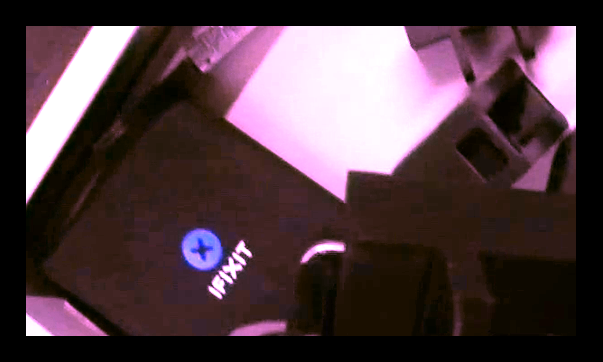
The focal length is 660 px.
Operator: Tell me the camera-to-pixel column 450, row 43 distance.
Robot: ~35.1 cm
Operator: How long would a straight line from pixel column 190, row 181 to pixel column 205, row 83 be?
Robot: ~5.9 cm
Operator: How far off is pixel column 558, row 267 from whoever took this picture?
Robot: ~12.0 cm
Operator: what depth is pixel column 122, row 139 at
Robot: ~37.2 cm
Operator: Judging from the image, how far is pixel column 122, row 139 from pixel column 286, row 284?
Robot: ~11.9 cm
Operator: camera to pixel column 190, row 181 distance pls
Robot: ~36.6 cm
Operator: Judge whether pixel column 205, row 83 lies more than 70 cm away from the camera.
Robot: No
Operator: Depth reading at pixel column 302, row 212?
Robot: ~35.7 cm
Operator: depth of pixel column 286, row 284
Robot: ~35.9 cm
